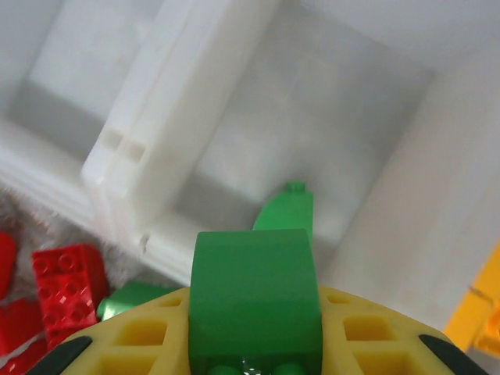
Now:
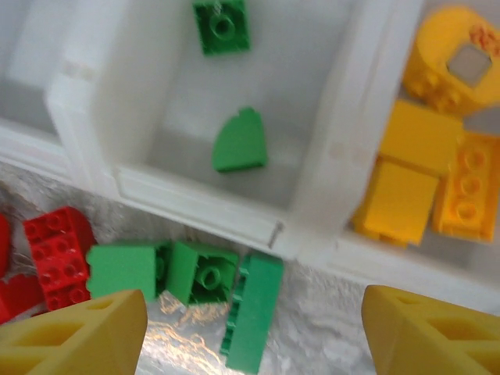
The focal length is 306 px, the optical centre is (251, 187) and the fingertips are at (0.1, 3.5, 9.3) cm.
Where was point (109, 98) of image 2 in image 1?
[153, 172]
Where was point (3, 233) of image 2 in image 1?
[7, 250]
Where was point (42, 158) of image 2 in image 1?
[63, 199]
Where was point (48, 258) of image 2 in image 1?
[56, 297]
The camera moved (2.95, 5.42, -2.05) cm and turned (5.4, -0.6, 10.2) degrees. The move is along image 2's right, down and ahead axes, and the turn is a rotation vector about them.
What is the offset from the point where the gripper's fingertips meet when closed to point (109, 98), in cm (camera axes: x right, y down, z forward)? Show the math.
Match in image 1: (153, 172)
Lens distortion: small
Corrected for the turn = (153, 172) rotated by (-5.4, 0.6, -10.2) degrees = (158, 218)
Parallax in y = 218 − 98 = 120 px
Pixels from centre = 218 − 187 = 31 px
Depth = (focal length × move down − pixels from centre × move ahead) / parallax = (306 × 5.42 − 31 × (-2.05)) / 120 = (1658.52 − (-63.55)) / 120 = 1722.07 / 120 = 14.4 cm
Right of the camera = (x − centre x) × depth / focal length = (109 − 251) × 14.4 / 306 = -6.7 cm
Down from the camera = (y − centre y) × depth / focal length = (98 − 187) × 14.4 / 306 = -4.2 cm
From the fingertips = (right, down, depth) − fingertips = (-6.7, -4.2, 14.4) − (0.1, 3.5, 9.3) = (-6.8, -7.7, 5.1) cm
Between the fingers? no
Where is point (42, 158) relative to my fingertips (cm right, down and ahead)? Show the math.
Match in image 1: (63, 199)
Lens distortion: small
Corrected for the turn = (63, 199) rotated by (-5.4, 0.6, -10.2) degrees = (73, 261)
Parallax in y = 261 − 158 = 103 px
Pixels from centre = 261 − 187 = 74 px
Depth = (focal length × move down − pixels from centre × move ahead) / parallax = (306 × 5.42 − 74 × (-2.05)) / 103 = (1658.52 − (-151.7)) / 103 = 1810.22 / 103 = 17.6 cm
Right of the camera ≈ -12.2 cm
Down from the camera ≈ -1.7 cm
From the fingertips = (right, down, depth) − fingertips = (-12.2, -1.7, 17.6) − (0.1, 3.5, 9.3) = (-12.3, -5.2, 8.3) cm
Between the fingers? no
